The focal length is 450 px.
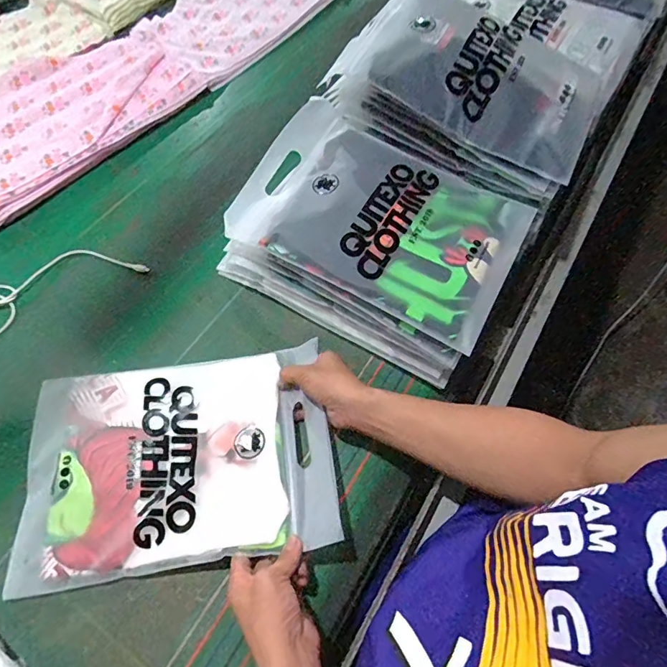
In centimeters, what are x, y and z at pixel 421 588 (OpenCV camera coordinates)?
(8.4, 24.3, 42.8)

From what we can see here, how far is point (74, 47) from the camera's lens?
0.885m

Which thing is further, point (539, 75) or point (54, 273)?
point (54, 273)

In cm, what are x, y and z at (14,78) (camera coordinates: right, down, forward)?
(-57.3, -45.7, 80.0)

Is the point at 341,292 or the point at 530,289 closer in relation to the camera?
the point at 341,292

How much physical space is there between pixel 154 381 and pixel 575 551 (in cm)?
48.1

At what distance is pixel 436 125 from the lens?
584 millimetres

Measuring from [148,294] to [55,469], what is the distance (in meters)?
0.258

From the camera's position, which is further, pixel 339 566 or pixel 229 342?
pixel 229 342

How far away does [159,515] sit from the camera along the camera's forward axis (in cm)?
49.6

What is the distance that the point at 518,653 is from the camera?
26.7 centimetres

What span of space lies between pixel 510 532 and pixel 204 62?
945 millimetres

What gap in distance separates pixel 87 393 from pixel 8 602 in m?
0.228

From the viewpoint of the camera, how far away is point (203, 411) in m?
0.554

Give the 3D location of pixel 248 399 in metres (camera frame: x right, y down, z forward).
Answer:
(-0.106, 0.082, 0.556)

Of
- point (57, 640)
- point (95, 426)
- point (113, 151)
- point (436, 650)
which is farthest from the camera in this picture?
point (113, 151)

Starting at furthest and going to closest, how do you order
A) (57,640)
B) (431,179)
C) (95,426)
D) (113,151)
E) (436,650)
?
1. (113,151)
2. (431,179)
3. (95,426)
4. (57,640)
5. (436,650)

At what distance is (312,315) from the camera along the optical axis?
24.48 inches

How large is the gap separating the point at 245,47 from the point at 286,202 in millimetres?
510

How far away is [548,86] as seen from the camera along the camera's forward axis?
1.917 ft

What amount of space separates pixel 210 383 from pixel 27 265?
357 millimetres

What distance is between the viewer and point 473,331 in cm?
52.8

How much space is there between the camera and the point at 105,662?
1.474 ft
